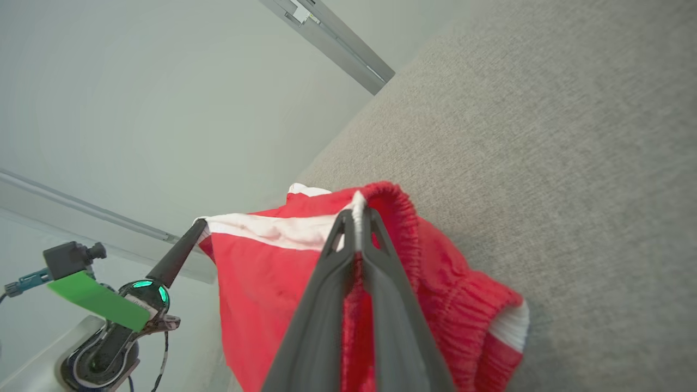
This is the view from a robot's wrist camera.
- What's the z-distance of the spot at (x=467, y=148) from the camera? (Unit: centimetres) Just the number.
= 15.8
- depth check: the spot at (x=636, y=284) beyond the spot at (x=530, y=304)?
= No.
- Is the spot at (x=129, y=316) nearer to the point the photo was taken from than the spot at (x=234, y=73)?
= Yes.
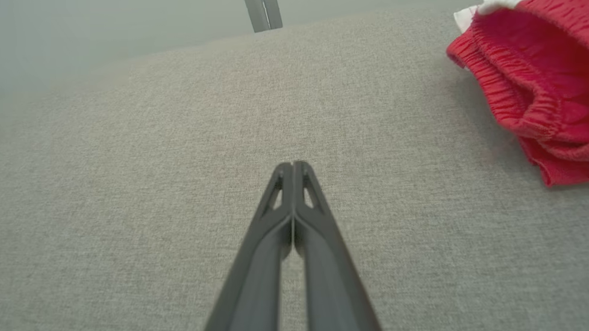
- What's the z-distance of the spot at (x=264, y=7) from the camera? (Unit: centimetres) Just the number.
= 66.6
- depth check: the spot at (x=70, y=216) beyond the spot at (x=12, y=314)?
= Yes.
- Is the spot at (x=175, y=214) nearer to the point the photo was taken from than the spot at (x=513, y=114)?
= No.
